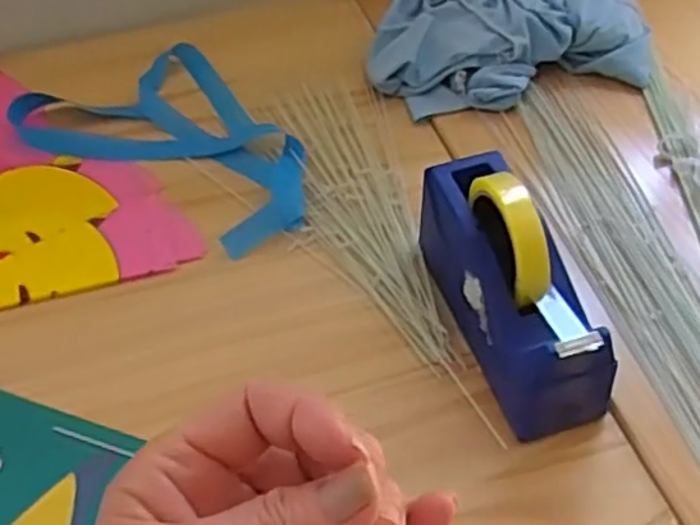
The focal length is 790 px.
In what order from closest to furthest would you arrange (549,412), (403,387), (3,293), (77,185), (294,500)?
1. (294,500)
2. (549,412)
3. (403,387)
4. (3,293)
5. (77,185)

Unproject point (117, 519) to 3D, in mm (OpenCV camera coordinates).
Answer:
(-67, 74, 230)

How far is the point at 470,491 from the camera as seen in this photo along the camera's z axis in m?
0.53

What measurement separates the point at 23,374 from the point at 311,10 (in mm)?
532

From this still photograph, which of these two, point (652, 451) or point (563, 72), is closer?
point (652, 451)

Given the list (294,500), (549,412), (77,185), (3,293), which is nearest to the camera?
(294,500)

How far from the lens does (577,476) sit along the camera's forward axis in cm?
52.9

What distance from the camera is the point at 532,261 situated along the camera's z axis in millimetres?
525

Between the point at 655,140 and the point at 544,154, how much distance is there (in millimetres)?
107

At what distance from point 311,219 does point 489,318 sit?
20.7 cm

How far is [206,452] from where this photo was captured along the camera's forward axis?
0.803ft

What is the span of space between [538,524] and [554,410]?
75 mm

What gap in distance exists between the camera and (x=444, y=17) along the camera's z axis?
808 millimetres

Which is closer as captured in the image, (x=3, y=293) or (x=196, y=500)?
(x=196, y=500)

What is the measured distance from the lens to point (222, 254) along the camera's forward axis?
0.68 meters

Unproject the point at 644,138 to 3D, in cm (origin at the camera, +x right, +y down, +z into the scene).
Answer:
(28.1, -11.8, 73.9)

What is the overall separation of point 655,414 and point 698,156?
263 millimetres

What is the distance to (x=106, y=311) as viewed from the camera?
0.65 meters

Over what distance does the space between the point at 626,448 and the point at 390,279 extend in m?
0.22

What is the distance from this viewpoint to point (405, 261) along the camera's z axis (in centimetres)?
64.7

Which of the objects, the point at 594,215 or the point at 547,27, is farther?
the point at 547,27

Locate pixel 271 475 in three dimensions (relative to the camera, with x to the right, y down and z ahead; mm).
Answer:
(-26, 70, 260)

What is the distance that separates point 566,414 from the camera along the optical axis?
53.9cm
